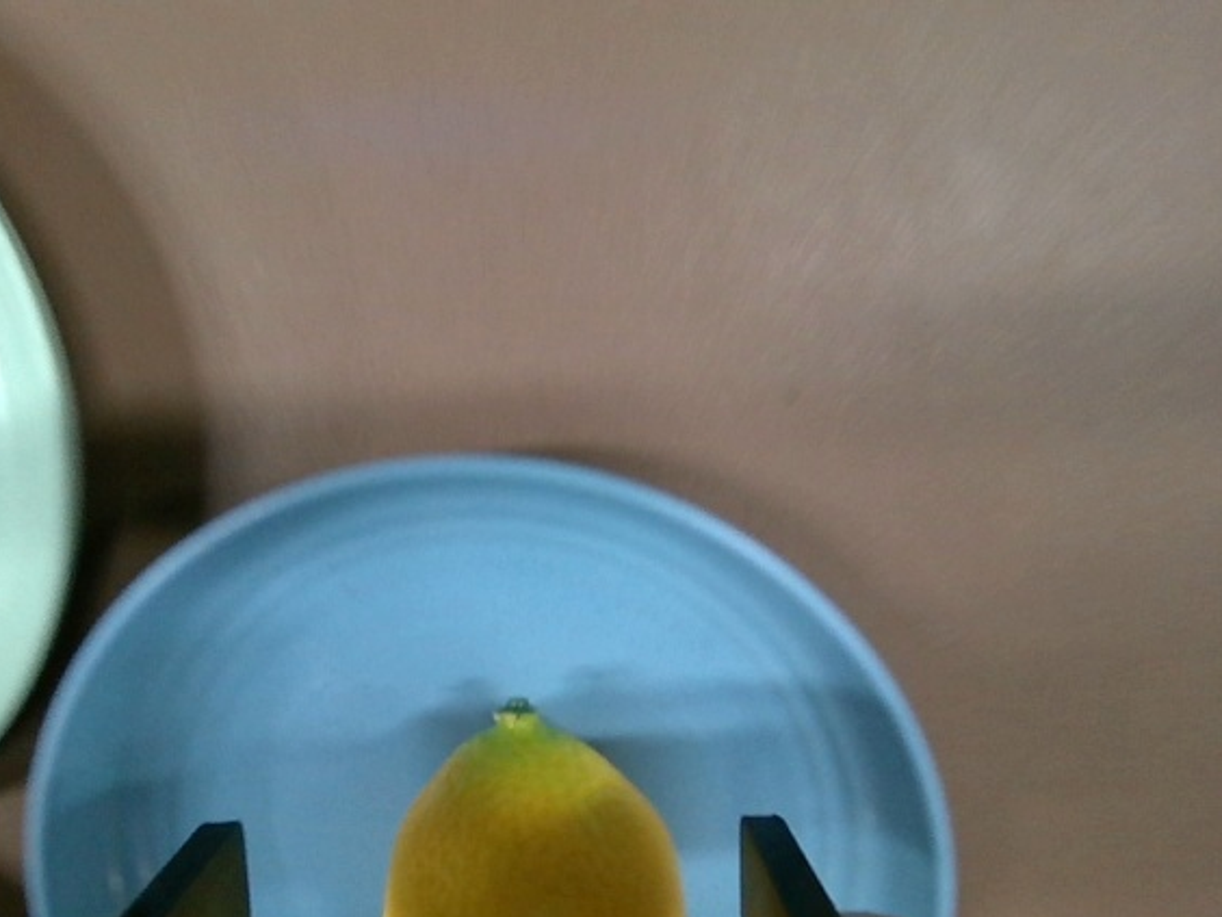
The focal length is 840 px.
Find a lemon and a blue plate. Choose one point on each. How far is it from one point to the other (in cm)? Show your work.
Lemon: pixel (534, 911), depth ~ 14.1 cm
Blue plate: pixel (293, 670), depth ~ 19.0 cm
Gap in the image plane ~ 6.4 cm
Depth gap = 19.0 - 14.1 = 4.9 cm
Total distance = sqrt(gap in the image plane**2 + depth gap**2) = sqrt(6.4**2 + 4.9**2) = 8.1 cm
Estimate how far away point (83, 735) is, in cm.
18.0
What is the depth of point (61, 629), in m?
0.202
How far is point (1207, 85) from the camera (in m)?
0.161
